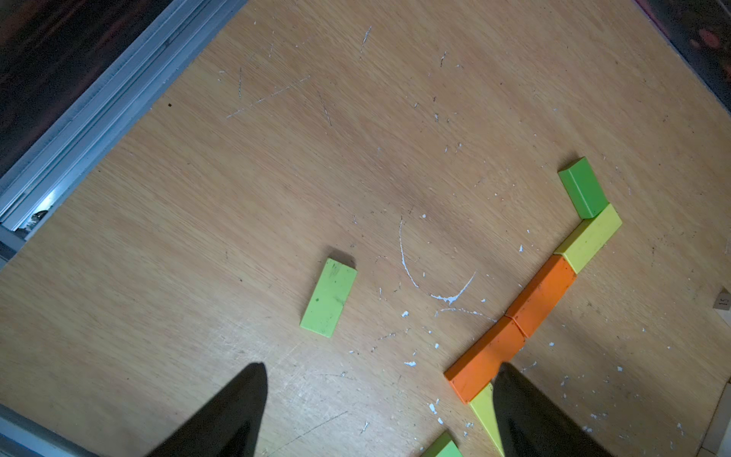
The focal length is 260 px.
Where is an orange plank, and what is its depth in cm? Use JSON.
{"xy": [473, 370], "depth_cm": 25.9}
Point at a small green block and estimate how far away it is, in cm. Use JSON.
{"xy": [336, 280], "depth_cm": 23.1}
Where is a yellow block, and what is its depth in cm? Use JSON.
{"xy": [595, 230], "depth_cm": 29.7}
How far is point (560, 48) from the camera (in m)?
0.314
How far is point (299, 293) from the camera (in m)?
0.237
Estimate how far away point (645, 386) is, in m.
0.321
